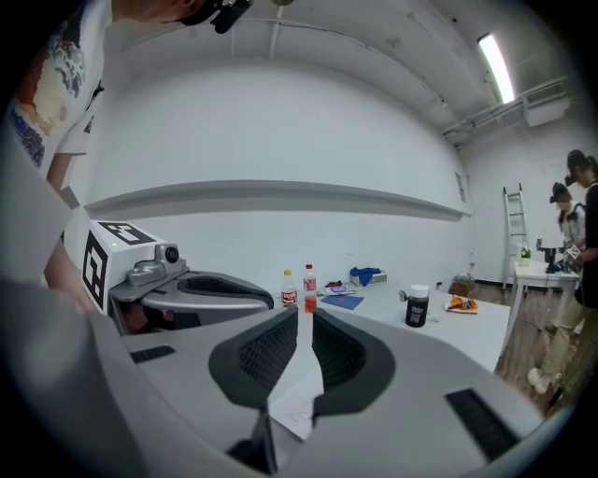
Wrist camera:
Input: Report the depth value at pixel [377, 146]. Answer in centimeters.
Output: Maybe 111.2 cm.
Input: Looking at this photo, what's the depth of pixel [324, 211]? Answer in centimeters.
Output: Somewhere near 110.8 cm.
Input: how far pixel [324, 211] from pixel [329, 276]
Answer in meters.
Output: Best guess: 0.523 m.
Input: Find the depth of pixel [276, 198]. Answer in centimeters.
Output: I'd estimate 101.4 cm.
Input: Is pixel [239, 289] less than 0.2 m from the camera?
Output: yes
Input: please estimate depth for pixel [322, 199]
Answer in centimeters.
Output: Close to 110.9 cm.
